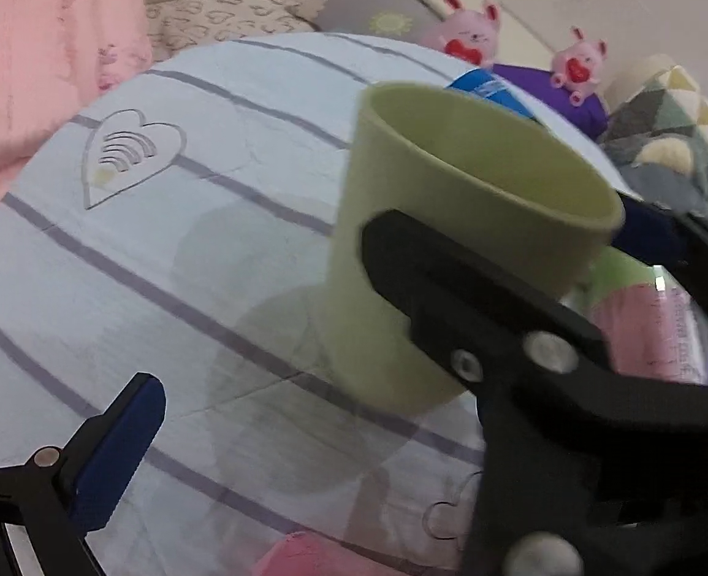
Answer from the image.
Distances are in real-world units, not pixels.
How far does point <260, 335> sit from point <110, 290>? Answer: 0.072 m
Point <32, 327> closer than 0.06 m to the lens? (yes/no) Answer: no
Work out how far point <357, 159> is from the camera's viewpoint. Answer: 0.091 m
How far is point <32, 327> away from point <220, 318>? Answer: 0.092 m
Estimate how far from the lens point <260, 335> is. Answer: 0.156 m
